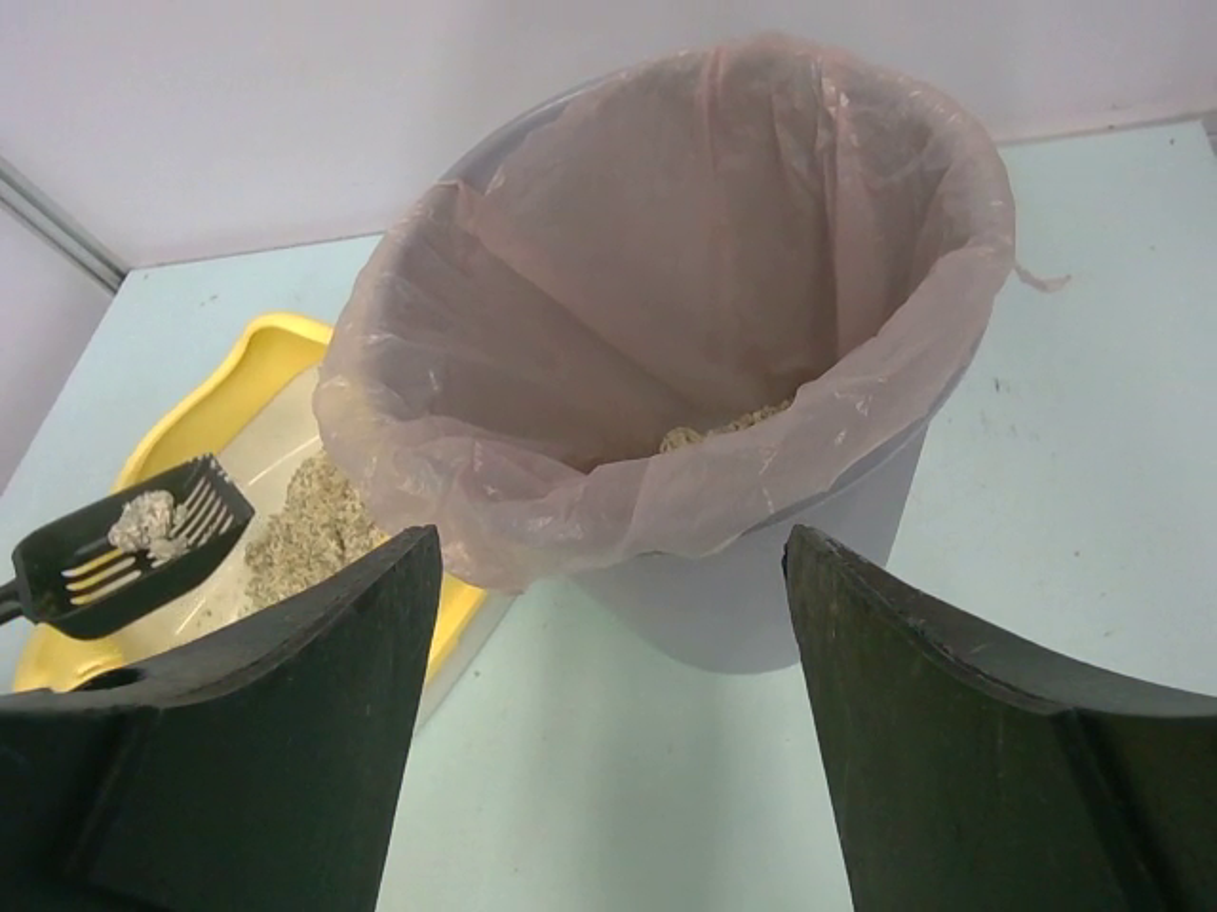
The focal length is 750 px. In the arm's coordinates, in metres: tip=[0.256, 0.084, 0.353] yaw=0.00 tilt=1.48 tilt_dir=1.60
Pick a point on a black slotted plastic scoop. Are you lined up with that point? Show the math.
Black slotted plastic scoop: at (82, 588)
Going straight down, the gripper lands at: (792, 808)
Error right in the picture ≈ -0.342 m
Error up in the picture ≈ 0.095 m
Picture right, in the arm's axes = (cos(yaw), sin(yaw)) = (cos(0.00), sin(0.00)) = (1.000, 0.000)
Picture up, in the arm's axes = (-sin(yaw), cos(yaw)) = (0.000, 1.000)
Move = error right * picture right + error up * picture up = -0.342 * (1.000, 0.000) + 0.095 * (0.000, 1.000) = (-0.342, 0.095) m
Target = tip + move = (0.256, 0.084) + (-0.342, 0.095) = (-0.086, 0.179) m
Length of the move = sqrt((-0.342)^2 + 0.095^2) = 0.355 m
Lined up (within 0.02 m)? 0.355 >= 0.02, so no
